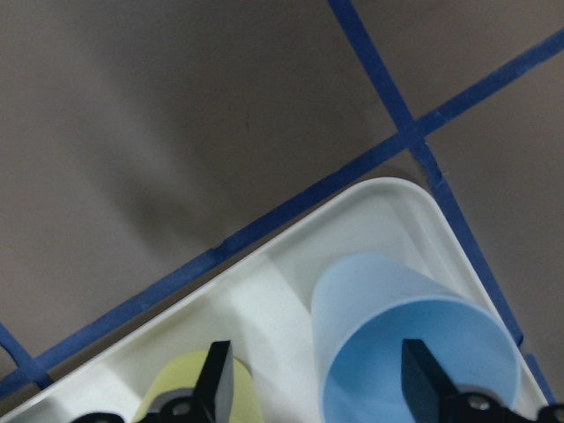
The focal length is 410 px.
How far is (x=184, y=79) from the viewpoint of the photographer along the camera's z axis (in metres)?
0.198

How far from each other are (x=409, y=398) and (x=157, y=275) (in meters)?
0.136

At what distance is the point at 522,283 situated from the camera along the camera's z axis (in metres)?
0.242

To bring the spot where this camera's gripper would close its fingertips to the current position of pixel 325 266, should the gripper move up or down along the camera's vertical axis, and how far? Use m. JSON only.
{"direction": "up", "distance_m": 0.028}

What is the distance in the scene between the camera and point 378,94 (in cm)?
20.9

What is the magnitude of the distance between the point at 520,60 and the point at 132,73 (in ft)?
0.648

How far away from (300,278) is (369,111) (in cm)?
9.5

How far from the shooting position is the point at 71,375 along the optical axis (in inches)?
8.35

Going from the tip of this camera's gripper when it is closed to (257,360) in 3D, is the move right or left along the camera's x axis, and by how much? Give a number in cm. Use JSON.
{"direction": "left", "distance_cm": 2.7}

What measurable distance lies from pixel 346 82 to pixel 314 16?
35mm

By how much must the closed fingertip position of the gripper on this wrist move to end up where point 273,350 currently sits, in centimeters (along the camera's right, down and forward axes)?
(-1.8, 2.0, 7.0)

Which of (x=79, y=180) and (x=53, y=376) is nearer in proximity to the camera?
(x=79, y=180)

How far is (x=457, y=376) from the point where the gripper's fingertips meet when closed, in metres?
0.067

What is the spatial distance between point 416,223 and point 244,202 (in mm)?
93

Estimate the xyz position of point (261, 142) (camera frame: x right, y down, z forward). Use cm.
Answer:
(-1.2, -3.6, 20.8)

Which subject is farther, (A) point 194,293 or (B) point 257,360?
(B) point 257,360

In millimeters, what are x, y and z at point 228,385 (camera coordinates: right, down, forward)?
(-20, 62, 147)

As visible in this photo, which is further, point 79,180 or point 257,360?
point 257,360

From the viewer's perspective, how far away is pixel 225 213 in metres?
0.213

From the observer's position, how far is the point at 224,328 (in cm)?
22.4

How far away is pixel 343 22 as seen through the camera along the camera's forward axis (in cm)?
20.0

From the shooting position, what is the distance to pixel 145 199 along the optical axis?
0.207 m

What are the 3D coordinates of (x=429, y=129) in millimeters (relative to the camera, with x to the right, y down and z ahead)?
(77, -44, 216)

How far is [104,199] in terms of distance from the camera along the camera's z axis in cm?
20.5

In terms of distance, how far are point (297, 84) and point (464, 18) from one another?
0.300 ft
